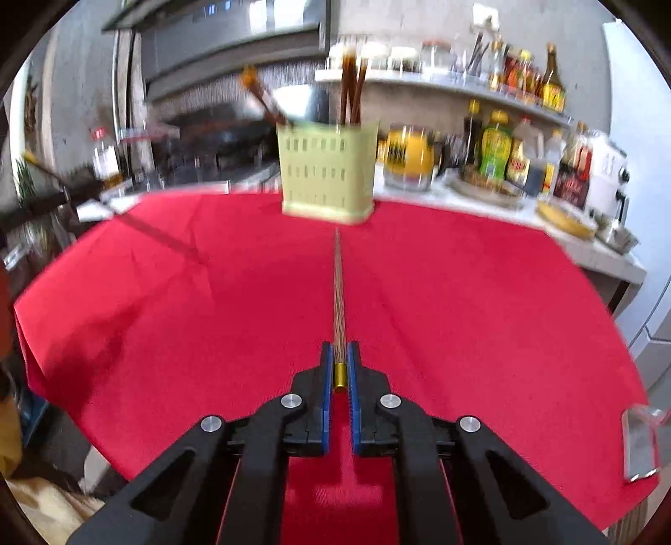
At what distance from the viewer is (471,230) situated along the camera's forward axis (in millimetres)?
347

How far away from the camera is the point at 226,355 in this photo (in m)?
0.18

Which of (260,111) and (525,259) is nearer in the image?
(525,259)

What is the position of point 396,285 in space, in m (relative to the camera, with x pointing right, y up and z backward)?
(0.056, 0.001, -0.243)

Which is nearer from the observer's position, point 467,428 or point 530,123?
point 467,428

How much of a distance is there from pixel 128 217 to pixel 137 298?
377mm

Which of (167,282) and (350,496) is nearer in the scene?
(350,496)

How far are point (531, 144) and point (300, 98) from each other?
770 mm

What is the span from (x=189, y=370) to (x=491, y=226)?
447mm

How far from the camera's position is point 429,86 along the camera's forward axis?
0.58 meters

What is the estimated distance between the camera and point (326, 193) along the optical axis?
353 mm

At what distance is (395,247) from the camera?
301 millimetres

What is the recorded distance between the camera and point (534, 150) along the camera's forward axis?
532 mm

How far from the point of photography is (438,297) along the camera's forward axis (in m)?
0.23

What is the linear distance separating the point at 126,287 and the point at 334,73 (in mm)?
713

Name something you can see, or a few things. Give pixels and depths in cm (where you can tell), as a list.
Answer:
- red tablecloth (461, 315): 21.1 cm
- green holder (327, 176): 33.6 cm
- chopstick (339, 293)

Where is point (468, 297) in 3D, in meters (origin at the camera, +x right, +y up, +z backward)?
(0.126, -0.011, -0.229)

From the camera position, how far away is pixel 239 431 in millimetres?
69
